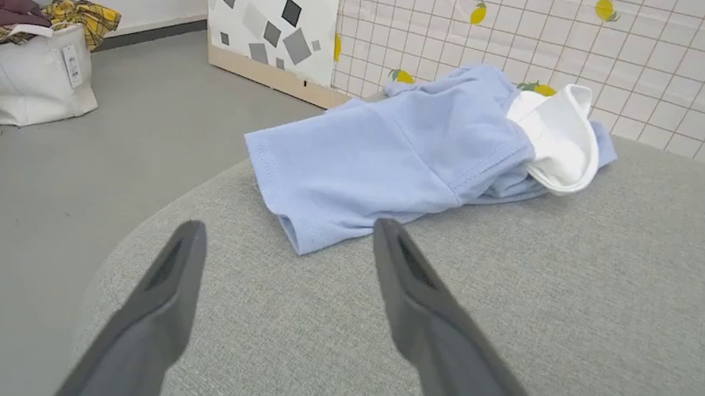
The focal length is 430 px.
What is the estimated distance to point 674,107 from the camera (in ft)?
3.00

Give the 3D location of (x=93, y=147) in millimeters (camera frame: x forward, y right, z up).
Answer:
(1024, -678, 136)

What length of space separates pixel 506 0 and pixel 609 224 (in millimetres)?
789

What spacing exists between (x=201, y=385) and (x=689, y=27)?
1015 mm

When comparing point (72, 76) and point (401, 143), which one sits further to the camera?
point (72, 76)

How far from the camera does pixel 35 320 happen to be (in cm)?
59.9

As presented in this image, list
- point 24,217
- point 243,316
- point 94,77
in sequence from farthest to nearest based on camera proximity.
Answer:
1. point 94,77
2. point 24,217
3. point 243,316

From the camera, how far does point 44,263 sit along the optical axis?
693 mm

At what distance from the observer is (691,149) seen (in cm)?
92.2

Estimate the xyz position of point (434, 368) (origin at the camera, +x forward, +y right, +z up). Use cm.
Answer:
(7.5, 1.3, -2.9)

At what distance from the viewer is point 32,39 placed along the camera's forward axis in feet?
3.13

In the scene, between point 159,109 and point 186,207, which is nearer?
point 186,207

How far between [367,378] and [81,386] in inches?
7.18

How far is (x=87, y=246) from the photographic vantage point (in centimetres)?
74.6

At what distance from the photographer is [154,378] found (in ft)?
0.23

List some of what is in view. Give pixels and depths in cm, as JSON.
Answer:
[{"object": "white bag", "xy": [23, 74], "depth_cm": 97.8}]

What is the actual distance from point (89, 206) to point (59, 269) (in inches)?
7.35

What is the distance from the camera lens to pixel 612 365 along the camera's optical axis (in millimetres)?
244
